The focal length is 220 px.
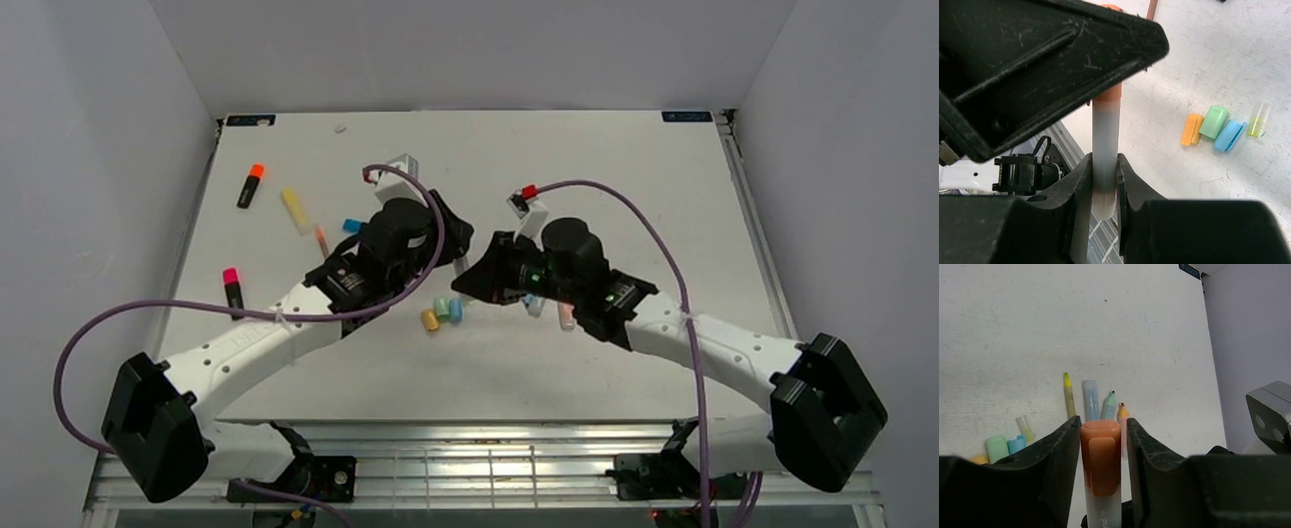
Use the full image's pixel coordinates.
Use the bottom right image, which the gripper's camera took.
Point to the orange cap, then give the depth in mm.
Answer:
(1099, 456), 123 mm

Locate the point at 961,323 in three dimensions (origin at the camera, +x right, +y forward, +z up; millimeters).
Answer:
(-205, 293, 102)

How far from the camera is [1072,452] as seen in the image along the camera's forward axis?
0.395ft

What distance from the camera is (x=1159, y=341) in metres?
0.524

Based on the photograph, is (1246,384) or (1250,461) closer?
(1250,461)

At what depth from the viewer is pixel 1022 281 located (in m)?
0.351

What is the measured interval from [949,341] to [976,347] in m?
0.031

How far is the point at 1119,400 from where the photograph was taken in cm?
42.8

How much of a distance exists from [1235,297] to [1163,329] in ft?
1.038

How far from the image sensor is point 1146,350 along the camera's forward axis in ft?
1.621

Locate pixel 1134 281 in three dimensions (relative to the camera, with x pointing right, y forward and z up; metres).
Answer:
(0.056, 0.504, 0.273)

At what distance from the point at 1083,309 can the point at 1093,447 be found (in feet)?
1.160

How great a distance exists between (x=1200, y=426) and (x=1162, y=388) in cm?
16.4

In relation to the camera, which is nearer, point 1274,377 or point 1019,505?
point 1019,505

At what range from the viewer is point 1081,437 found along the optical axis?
0.401ft

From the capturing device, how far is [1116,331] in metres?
0.451

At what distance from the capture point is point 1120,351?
448 millimetres

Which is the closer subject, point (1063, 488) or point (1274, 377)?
point (1063, 488)
